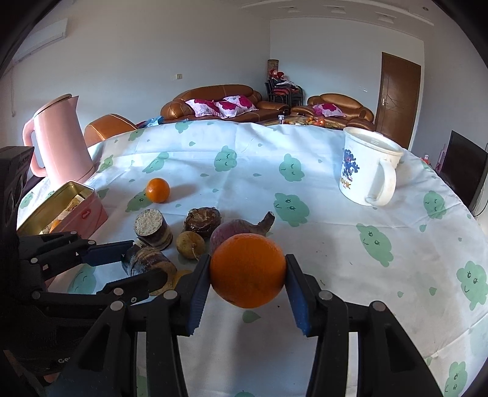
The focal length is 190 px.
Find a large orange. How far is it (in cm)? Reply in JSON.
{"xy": [248, 266], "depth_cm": 9.6}
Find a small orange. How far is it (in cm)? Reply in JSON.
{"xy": [158, 188], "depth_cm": 23.4}
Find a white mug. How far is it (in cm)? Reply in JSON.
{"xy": [371, 157], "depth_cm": 19.3}
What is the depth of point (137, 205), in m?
0.24
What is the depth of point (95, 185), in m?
0.30
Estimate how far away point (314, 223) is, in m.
0.21
